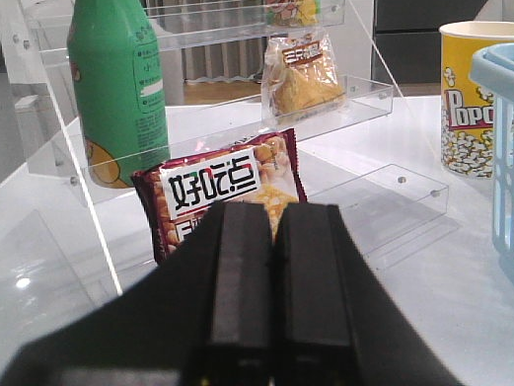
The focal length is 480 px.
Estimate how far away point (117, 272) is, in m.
0.446
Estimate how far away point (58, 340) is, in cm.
6.3
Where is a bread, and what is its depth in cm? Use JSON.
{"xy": [300, 80], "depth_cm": 48.4}
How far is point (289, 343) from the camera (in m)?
0.070
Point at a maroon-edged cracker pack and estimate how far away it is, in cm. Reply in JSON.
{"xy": [226, 188], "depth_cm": 37.2}
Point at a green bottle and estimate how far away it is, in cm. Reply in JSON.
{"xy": [112, 69], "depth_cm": 34.8}
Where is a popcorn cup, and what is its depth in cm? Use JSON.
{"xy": [477, 99], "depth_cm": 56.4}
